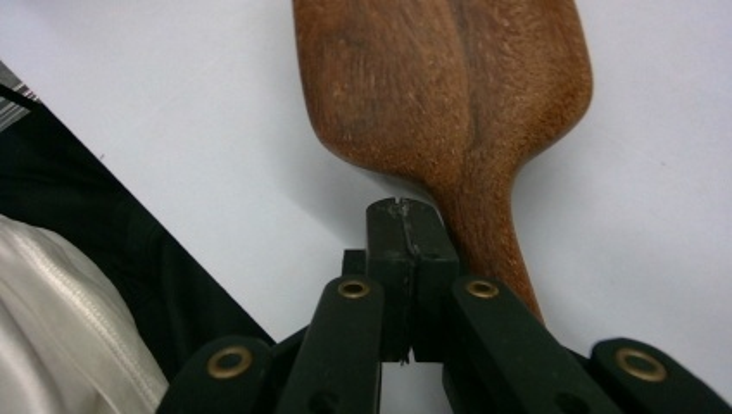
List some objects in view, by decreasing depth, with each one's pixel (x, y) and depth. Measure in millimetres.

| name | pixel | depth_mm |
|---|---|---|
| white fabric | [69, 342] | 155 |
| brown wooden spatula | [451, 97] | 97 |

